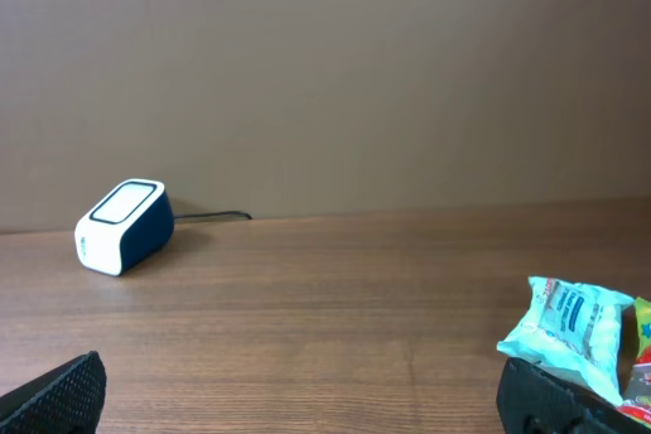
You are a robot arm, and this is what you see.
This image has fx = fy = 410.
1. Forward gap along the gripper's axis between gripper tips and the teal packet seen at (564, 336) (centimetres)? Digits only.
18.4
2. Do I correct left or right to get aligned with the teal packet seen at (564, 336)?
right
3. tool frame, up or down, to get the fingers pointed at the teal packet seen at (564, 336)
down
